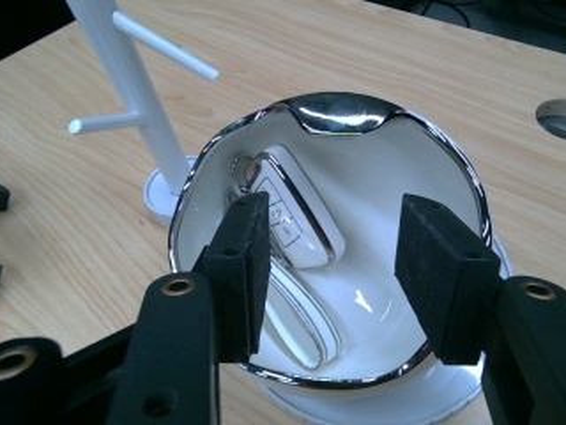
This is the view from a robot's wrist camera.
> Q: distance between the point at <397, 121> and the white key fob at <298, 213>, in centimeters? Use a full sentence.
The distance from the point at <397, 121> to the white key fob at <298, 213> is 6.5cm.
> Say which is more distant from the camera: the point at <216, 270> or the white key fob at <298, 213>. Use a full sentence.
From the camera's viewpoint, the farther of the point at <216, 270> and the white key fob at <298, 213> is the white key fob at <298, 213>.
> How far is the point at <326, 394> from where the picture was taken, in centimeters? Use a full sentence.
Seen from the camera, the point at <326, 394> lies at a depth of 14.1cm.
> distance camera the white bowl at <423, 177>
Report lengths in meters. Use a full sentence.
The range from the camera to the white bowl at <423, 177> is 0.174m.
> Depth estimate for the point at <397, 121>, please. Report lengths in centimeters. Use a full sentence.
From the viewpoint of this photo, the point at <397, 121> is 15.3cm away.
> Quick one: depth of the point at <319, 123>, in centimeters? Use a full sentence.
Looking through the camera, the point at <319, 123> is about 15.3cm away.
